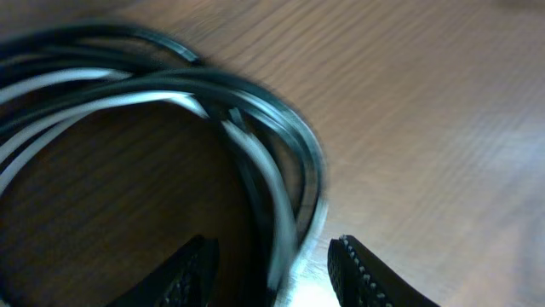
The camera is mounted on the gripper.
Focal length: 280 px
| viewer distance to point (95,16) | 10.2 cm |
| point (272,177) observed depth | 11.0 cm |
| point (79,248) camera depth | 9.4 cm |
| distance from point (316,174) to point (149,218) | 6.9 cm |
| depth at point (149,218) | 10.1 cm |
| point (437,37) distance to camera | 15.1 cm |
